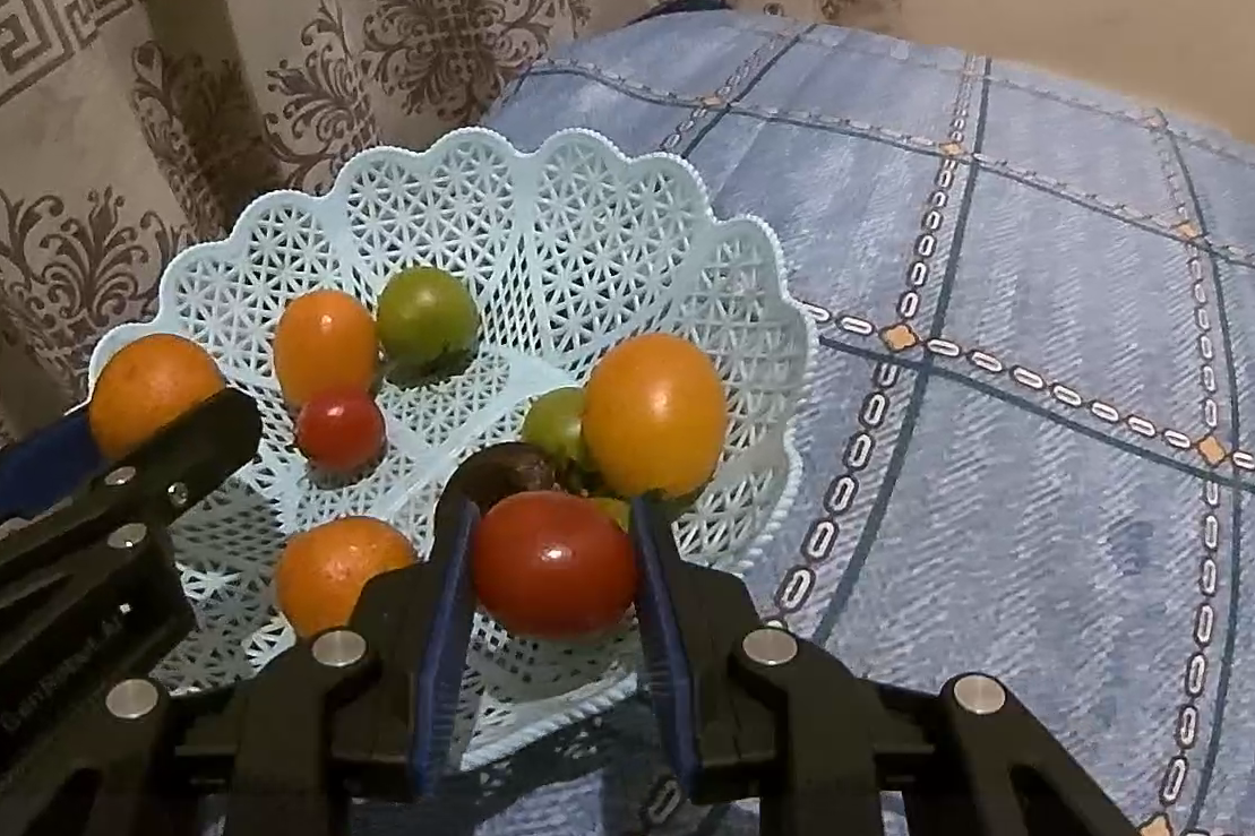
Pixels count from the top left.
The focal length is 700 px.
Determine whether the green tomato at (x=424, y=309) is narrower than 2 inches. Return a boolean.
true
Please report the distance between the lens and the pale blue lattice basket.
roughly 9.5 inches
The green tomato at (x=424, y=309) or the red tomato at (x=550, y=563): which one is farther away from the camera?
the green tomato
